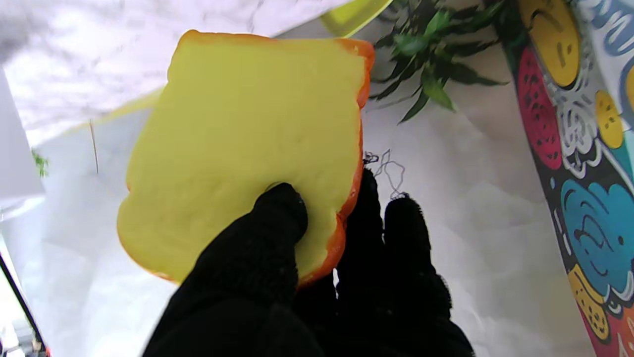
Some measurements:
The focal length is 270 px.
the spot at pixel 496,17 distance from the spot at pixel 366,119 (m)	0.358
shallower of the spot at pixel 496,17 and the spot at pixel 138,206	spot at pixel 138,206
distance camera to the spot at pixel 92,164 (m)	0.813
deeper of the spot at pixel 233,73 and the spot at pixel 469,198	spot at pixel 469,198
